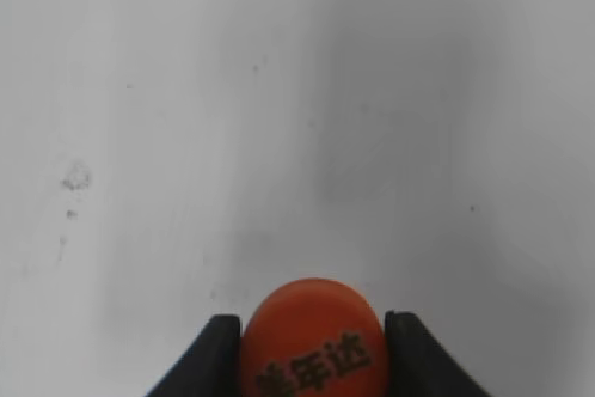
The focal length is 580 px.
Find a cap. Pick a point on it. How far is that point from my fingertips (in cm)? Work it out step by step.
Where the fingertips would meet: at (315, 361), depth ~ 12.1 cm
Cap: at (312, 379), depth ~ 10.6 cm
Ahead = object depth - fingertip depth = 10.6 - 12.1 = -1.5 cm
Right of the fingertips ~ 0.0 cm
Down from the fingertips ~ 0.0 cm
Distance = sqrt(ahead**2 + right**2 + down**2) = sqrt((-1.5)**2 + 0.0**2 + 0.0**2) = 1.5 cm
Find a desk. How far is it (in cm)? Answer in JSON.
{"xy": [116, 116], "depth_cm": 16.0}
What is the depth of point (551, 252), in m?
0.16
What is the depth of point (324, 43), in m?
0.16
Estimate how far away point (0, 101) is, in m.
0.16
